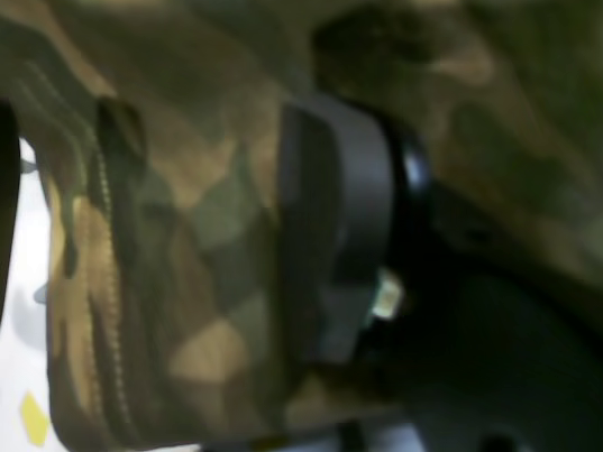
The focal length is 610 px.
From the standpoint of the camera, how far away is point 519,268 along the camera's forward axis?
0.077 m

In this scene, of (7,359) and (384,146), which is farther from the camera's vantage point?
(7,359)

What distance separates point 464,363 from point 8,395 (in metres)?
0.134

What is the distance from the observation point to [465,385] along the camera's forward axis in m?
0.083

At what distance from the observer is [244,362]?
0.385ft

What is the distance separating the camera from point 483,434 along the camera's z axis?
81 millimetres

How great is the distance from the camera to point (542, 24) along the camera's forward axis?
0.338 ft

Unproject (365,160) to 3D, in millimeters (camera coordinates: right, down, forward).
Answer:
(7, -8, 78)

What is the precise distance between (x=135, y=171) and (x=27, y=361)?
7.4 centimetres

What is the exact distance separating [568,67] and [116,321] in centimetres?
9.5

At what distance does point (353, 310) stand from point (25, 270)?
0.370 ft

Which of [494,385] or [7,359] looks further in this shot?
[7,359]

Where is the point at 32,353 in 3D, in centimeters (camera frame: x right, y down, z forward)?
(-7.4, 3.6, 15.9)

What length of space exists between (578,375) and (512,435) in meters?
0.013

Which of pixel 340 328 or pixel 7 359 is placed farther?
pixel 7 359

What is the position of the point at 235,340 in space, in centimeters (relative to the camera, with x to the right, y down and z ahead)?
(-1.3, 2.2, 11.8)

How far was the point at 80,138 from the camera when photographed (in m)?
0.126

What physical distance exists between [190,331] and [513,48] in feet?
0.251

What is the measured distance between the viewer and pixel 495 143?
4.11 inches

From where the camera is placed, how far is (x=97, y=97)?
0.396ft

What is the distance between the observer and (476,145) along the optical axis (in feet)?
0.346
